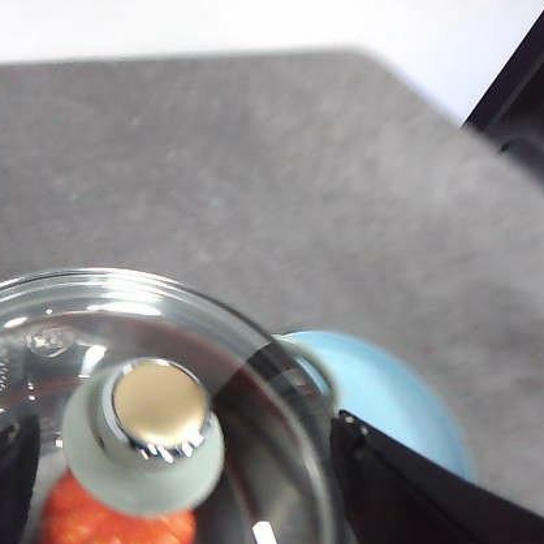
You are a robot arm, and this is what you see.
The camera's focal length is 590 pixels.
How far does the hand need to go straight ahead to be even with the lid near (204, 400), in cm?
11 centimeters
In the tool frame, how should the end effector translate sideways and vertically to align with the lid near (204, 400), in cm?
Right by 1 centimeter, down by 5 centimeters
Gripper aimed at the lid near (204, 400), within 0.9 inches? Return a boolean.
False
